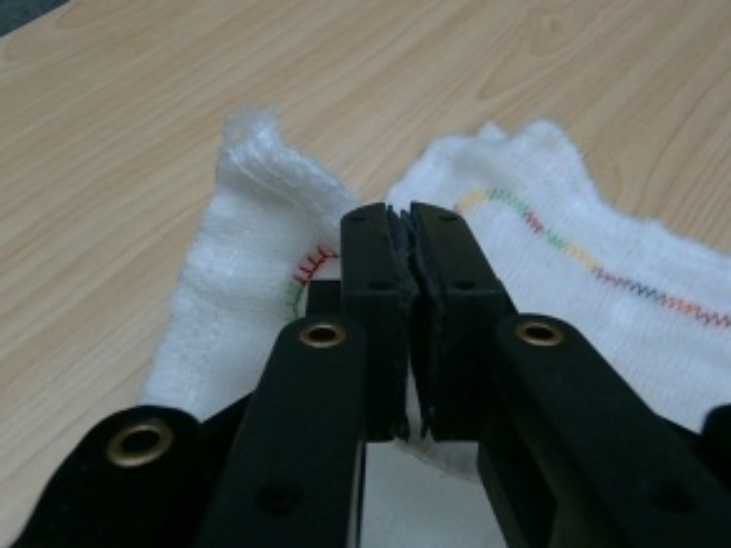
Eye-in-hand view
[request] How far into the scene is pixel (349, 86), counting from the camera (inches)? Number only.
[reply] 9.0
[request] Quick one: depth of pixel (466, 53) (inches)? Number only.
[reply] 9.4
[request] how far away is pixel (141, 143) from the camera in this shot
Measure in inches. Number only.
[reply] 8.3
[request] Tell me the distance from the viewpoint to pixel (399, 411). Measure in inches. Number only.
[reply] 3.4
